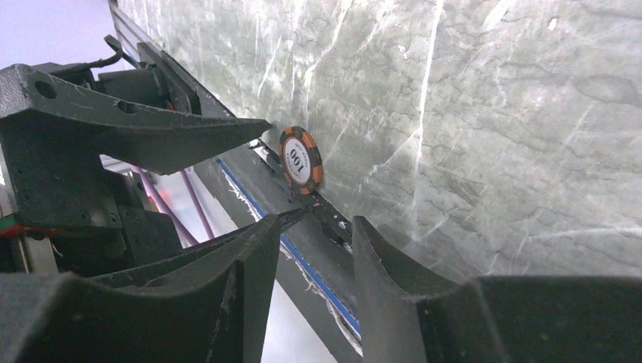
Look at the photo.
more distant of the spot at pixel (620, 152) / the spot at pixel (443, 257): The spot at pixel (443, 257)
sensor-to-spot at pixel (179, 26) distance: 29.9 cm
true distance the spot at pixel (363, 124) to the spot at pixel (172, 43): 28.8 cm
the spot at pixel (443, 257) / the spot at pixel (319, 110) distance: 8.9 cm
